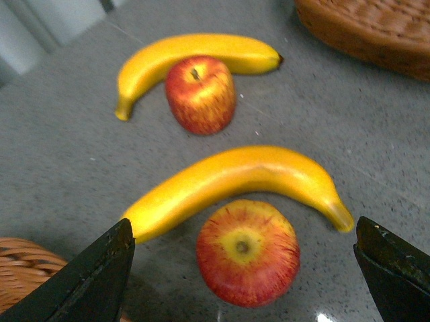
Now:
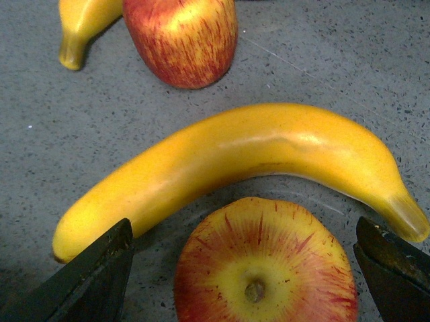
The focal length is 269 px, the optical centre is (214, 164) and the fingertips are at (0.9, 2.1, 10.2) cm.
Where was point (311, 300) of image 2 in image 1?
[271, 249]
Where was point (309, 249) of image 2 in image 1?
[271, 223]
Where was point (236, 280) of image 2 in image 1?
[231, 240]
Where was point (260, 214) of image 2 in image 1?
[245, 206]
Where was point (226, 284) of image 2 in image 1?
[225, 242]
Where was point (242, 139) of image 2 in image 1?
[237, 167]
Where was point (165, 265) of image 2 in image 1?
[185, 251]
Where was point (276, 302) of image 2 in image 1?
[252, 251]
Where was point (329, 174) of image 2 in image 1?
[292, 190]
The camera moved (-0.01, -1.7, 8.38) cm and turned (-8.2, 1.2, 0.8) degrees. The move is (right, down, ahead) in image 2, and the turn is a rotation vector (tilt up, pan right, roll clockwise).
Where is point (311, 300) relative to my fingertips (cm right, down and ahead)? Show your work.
Match in image 1: (271, 249)
Lens distortion: small
With the camera's turn undone = (271, 249) rotated by (8.2, -1.2, -0.8) degrees = (264, 207)
Shift in y = 207 − 300 = -93 px
Pixels from centre = 207 − 164 = 43 px
Depth = (focal length × move down − pixels from centre × move ahead) / shift = (269 × (-1.7) − 43 × 8.38) / (-93) = (-457.3 − 360.34) / (-93) = -817.64 / (-93) = 8.8 cm
Right of the camera = (x − centre x) × depth / focal length = (311 − 214) × 8.8 / 269 = 3.2 cm
Down from the camera = (y − centre y) × depth / focal length = (300 − 164) × 8.8 / 269 = 4.4 cm
Offset = (right, down, depth) − fingertips = (3.2, 4.4, 8.8) − (0.9, 2.1, 10.2) = (2.3, 2.3, -1.4) cm
If I closed now, would that point be between the fingertips? maybe
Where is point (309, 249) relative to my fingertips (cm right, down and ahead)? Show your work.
Match in image 1: (271, 223)
Lens distortion: small
With the camera's turn undone = (271, 223) rotated by (8.2, -1.2, -0.8) degrees = (265, 183)
Shift in y = 183 − 249 = -66 px
Pixels from centre = 183 − 164 = 19 px
Depth = (focal length × move down − pixels from centre × move ahead) / shift = (269 × (-1.7) − 19 × 8.38) / (-66) = (-457.3 − 159.22) / (-66) = -616.52 / (-66) = 9.3 cm
Right of the camera = (x − centre x) × depth / focal length = (309 − 214) × 9.3 / 269 = 3.3 cm
Down from the camera = (y − centre y) × depth / focal length = (249 − 164) × 9.3 / 269 = 2.9 cm
Offset = (right, down, depth) − fingertips = (3.3, 2.9, 9.3) − (0.9, 2.1, 10.2) = (2.4, 0.8, -0.9) cm
If I closed now, would that point be between the fingertips? maybe
